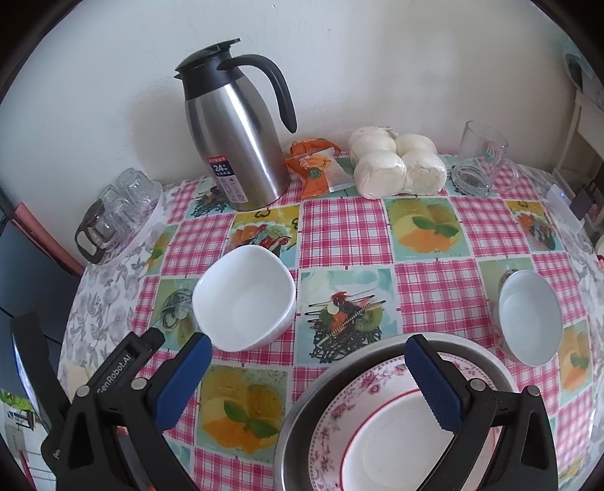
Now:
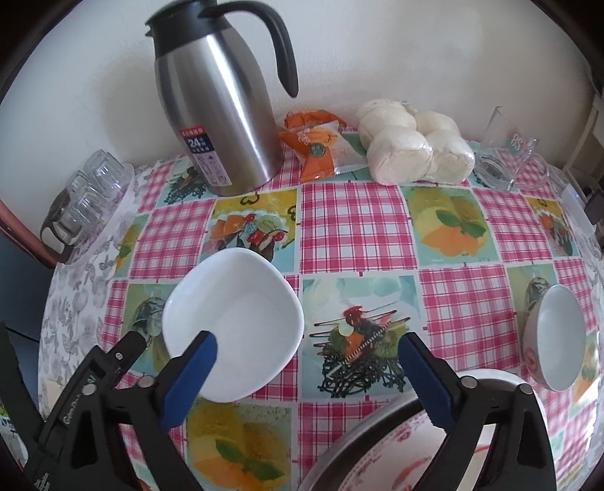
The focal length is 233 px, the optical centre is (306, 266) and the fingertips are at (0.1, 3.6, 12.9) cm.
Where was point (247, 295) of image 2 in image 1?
[257, 282]
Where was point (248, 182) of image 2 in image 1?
[261, 199]
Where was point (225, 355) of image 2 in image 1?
[238, 331]
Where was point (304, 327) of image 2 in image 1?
[299, 307]
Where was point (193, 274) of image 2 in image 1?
[214, 267]
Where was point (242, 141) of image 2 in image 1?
[256, 167]
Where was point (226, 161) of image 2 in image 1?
[243, 183]
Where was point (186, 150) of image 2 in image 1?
[211, 173]
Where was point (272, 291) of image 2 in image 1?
[276, 279]
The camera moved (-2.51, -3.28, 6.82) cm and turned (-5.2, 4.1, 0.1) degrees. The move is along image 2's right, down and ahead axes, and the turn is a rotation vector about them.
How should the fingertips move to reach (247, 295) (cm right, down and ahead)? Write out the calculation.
Same point in image 1: (257, 282)
Lens distortion: small
Without the rotation = (257, 282) rotated by (5.2, -4.1, -0.1) degrees = (239, 261)
Disparity in y = 261 - 295 = -34 px
Pixels from centre = 261 - 266 = -5 px
Depth = (focal length * move down - pixels from centre * move ahead) / disparity = (233 * (-3.28) - (-5) * 6.82) / (-34) = (-764.24 - (-34.1)) / (-34) = -730.14 / (-34) = 21.5 cm
Right of the camera ~ -5.6 cm
Down from the camera ~ 2.8 cm
Offset = (right, down, depth) - fingertips = (-5.6, 2.8, 21.5) - (0.1, 3.6, 12.9) = (-5.7, -0.8, 8.6) cm
Between the fingers? no
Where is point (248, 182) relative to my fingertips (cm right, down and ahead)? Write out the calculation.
Same point in image 1: (261, 199)
Lens distortion: small
Without the rotation = (261, 199) rotated by (5.2, -4.1, -0.1) degrees = (242, 174)
Disparity in y = 174 - 182 = -8 px, too small to triangulate
Depth by eye ~ 28.9 cm
Right of the camera ~ -7.6 cm
Down from the camera ~ -11.2 cm
Offset = (right, down, depth) - fingertips = (-7.6, -11.2, 28.9) - (0.1, 3.6, 12.9) = (-7.7, -14.8, 16.0) cm
Between the fingers? no
